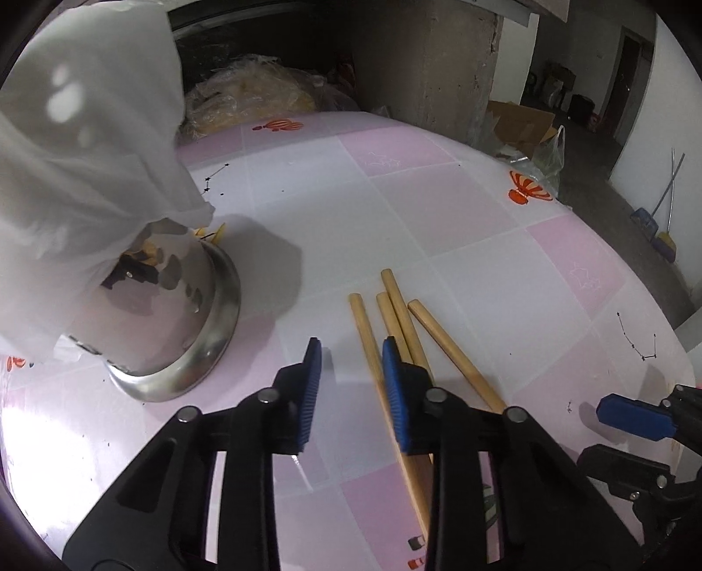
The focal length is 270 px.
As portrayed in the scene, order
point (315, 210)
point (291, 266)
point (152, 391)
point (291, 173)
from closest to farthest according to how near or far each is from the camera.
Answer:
point (152, 391) → point (291, 266) → point (315, 210) → point (291, 173)

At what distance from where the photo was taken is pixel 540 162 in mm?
856

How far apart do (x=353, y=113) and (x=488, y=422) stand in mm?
356

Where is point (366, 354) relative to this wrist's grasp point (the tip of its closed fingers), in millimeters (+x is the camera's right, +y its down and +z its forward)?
(7, 3, 2)

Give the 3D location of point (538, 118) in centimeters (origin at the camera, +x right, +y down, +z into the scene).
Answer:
(59.8, -51.8, 60.1)

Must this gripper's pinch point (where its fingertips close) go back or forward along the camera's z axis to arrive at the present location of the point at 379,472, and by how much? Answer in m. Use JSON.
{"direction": "back", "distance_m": 0.032}

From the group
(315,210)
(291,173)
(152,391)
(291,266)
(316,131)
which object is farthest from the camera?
(316,131)

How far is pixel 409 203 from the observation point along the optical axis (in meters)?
0.199

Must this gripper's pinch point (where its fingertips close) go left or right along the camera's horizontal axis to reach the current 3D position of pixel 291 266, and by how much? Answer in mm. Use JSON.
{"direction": "left", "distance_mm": 38}

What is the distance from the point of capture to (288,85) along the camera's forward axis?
11.73 inches

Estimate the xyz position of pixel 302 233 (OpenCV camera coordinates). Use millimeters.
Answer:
(-35, -31, 180)

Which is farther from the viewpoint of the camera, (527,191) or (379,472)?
(527,191)

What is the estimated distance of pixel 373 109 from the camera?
425 mm

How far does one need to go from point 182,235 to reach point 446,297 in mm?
145

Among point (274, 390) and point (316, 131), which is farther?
point (316, 131)

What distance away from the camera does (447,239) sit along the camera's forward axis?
179 millimetres

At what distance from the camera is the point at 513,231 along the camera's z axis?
0.610ft

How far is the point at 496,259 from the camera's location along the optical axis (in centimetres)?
17.0

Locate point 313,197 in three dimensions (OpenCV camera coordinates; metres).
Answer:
(-0.031, -0.063, 0.202)

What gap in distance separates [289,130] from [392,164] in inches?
5.25

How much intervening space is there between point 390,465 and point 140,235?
14.0 centimetres

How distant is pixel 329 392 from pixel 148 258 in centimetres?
10.0

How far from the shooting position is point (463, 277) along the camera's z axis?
0.160 meters

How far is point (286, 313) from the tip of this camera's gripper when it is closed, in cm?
4.3

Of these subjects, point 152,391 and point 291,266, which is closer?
point 152,391

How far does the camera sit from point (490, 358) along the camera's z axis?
0.427 ft
